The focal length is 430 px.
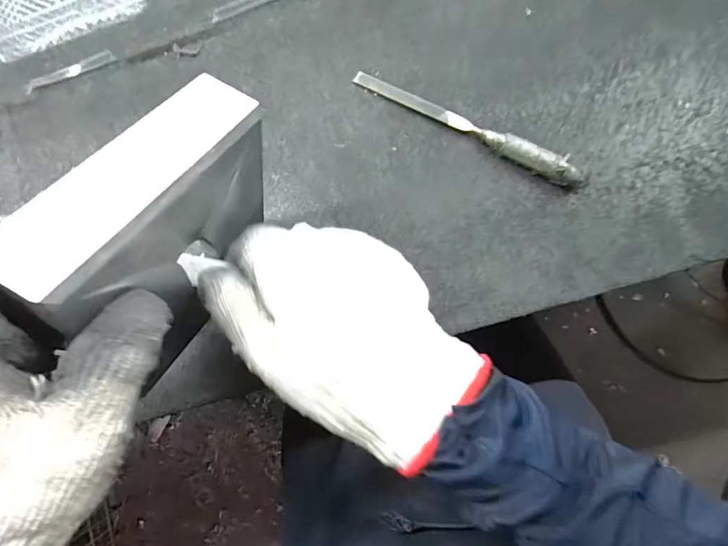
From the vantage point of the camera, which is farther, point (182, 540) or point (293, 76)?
point (182, 540)

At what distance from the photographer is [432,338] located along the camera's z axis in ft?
0.753

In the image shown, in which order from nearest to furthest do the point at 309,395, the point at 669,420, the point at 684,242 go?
the point at 309,395 < the point at 684,242 < the point at 669,420

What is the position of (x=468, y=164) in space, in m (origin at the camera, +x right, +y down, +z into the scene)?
(0.075, -0.078, 0.317)

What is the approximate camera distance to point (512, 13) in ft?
1.063

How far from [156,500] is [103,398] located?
42.01 inches

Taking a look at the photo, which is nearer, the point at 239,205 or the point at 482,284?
the point at 239,205

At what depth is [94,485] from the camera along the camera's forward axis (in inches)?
6.74

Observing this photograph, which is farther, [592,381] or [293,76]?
[592,381]

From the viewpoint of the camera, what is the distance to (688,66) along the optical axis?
31.8 cm

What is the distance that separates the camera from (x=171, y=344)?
26.0 centimetres

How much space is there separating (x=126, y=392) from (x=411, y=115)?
0.261 metres

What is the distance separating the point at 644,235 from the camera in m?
0.308

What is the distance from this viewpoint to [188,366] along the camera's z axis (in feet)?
1.029

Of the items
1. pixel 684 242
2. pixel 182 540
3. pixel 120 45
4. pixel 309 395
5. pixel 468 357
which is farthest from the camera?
pixel 182 540

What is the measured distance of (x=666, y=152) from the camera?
0.316 meters

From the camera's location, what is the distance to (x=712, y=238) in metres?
0.306

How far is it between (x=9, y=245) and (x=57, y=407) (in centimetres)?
6.3

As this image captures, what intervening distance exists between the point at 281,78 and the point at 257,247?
180 mm

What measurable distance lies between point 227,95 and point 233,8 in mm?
181

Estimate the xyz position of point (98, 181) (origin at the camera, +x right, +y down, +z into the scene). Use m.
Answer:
(-0.108, -0.037, 0.172)

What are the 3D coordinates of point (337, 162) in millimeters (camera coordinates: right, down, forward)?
(-20, -82, 323)

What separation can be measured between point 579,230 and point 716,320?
98.4 centimetres
